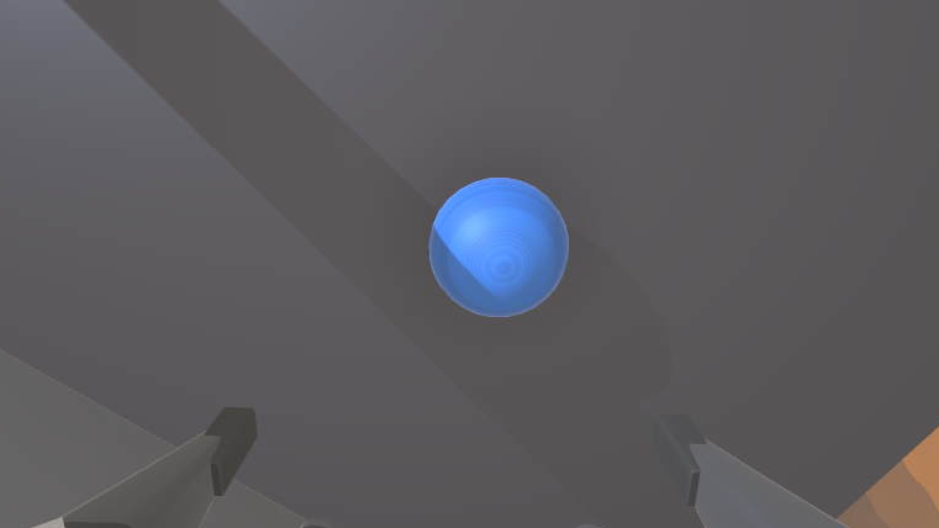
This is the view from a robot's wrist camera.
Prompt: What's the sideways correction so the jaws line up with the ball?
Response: Right: 1.6 centimetres.

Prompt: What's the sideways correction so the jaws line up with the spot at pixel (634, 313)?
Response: Right: 8.6 centimetres.

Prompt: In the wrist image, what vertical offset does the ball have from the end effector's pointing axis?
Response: Up: 1.4 centimetres.

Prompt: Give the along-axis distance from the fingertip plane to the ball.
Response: 10.3 centimetres.

